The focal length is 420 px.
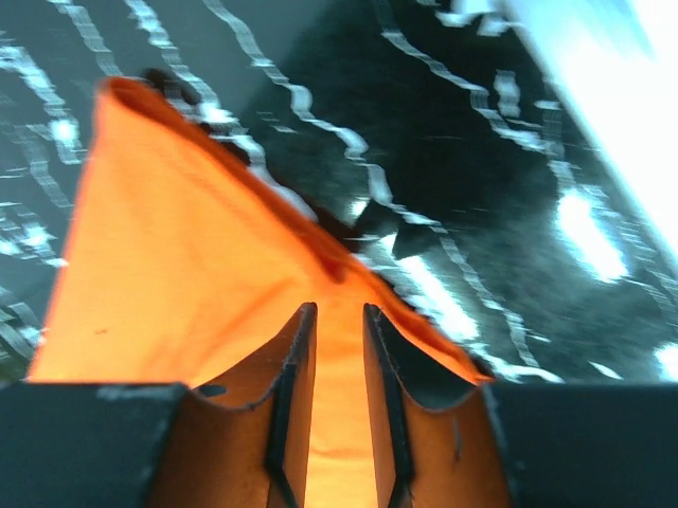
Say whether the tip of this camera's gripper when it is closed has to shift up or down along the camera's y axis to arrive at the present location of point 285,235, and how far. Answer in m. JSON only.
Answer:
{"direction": "up", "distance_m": 0.029}

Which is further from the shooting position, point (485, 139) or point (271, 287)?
point (271, 287)

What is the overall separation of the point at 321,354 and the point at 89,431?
0.177 m

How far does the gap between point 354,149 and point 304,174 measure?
2.2cm

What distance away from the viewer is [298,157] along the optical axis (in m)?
0.153

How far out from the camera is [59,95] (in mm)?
174

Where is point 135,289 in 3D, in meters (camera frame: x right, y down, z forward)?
(-0.115, 0.017, 0.228)

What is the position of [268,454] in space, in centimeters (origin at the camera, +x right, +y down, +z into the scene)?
(-1.2, 3.1, 6.4)

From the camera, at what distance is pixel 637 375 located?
0.154 meters

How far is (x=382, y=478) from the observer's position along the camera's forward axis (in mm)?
96

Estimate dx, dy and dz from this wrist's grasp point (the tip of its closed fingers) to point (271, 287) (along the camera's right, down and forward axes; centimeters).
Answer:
(-3.1, -0.6, 4.1)

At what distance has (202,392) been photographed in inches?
2.84

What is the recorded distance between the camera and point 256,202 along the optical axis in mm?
162

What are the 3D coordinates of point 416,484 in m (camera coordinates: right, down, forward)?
(0.011, 0.035, 0.063)

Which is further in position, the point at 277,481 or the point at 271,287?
the point at 271,287

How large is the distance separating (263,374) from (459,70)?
0.099 m

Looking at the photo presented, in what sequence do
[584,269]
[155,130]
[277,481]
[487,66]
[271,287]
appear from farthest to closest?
[271,287]
[155,130]
[584,269]
[487,66]
[277,481]

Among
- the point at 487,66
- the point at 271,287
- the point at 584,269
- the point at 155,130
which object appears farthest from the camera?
the point at 271,287

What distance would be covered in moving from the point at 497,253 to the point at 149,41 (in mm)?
145

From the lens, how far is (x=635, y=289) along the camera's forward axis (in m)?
0.137

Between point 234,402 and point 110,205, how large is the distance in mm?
171

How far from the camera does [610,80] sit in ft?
0.358

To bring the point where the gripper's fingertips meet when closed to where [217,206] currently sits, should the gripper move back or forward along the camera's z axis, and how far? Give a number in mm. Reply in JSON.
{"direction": "forward", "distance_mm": 25}

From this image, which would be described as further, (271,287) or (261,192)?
(271,287)

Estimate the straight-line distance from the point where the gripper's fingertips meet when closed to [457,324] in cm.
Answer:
5.3

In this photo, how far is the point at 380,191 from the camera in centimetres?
14.9

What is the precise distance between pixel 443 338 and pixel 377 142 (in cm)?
8.6
